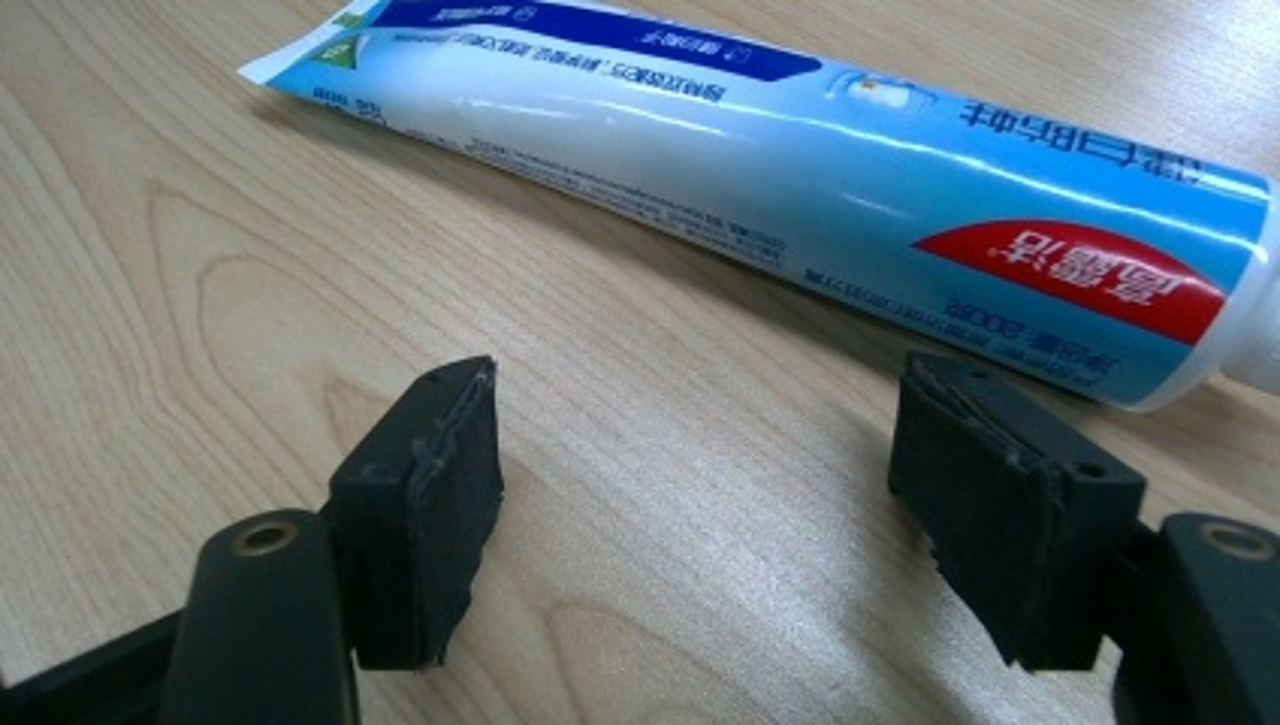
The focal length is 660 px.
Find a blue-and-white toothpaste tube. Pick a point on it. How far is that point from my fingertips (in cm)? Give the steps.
Where the fingertips would meet: pixel (690, 400), depth ≈ 11.2 cm
Blue-and-white toothpaste tube: pixel (1052, 243), depth ≈ 9.1 cm
Forward = object depth - fingertip depth = 9.1 - 11.2 = -2.1 cm
Right of the fingertips ≈ 4.9 cm
Down from the fingertips ≈ -2.3 cm
Straight-line distance = √(forward² + right² + down²) = √((-2.1)² + 4.9² + (-2.3)²) = 5.8 cm
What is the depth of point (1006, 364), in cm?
10.8
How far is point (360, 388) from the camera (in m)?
0.118
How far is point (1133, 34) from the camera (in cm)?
16.4
